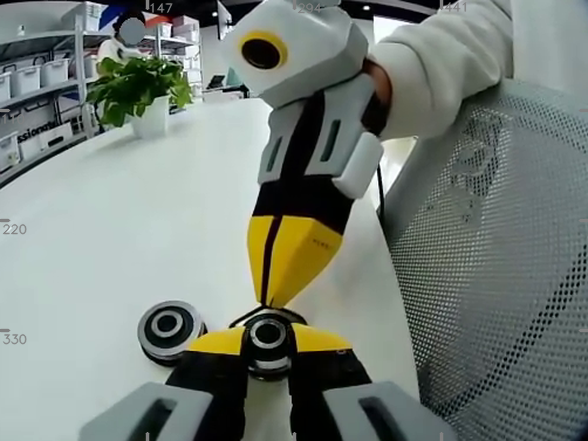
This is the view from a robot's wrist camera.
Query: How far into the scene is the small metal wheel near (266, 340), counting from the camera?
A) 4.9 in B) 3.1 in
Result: A) 4.9 in
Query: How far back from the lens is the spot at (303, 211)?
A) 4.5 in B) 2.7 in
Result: A) 4.5 in
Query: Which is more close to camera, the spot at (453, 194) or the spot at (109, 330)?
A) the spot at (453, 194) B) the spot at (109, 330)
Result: B) the spot at (109, 330)
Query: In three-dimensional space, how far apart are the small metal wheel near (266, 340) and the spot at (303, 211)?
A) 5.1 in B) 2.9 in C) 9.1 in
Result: B) 2.9 in
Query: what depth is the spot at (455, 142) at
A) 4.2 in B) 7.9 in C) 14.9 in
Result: B) 7.9 in
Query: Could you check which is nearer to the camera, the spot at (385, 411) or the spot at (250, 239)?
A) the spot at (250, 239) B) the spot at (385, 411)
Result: B) the spot at (385, 411)
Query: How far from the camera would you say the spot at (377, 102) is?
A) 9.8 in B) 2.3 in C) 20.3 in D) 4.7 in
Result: D) 4.7 in
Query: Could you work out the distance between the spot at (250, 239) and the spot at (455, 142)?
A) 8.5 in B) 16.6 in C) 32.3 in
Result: A) 8.5 in
